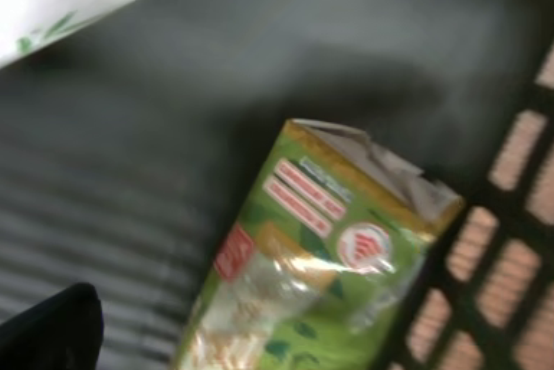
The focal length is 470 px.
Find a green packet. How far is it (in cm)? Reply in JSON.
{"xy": [343, 220], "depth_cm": 15.1}
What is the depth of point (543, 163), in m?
0.149
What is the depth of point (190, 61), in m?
0.173
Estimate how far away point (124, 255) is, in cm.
19.3
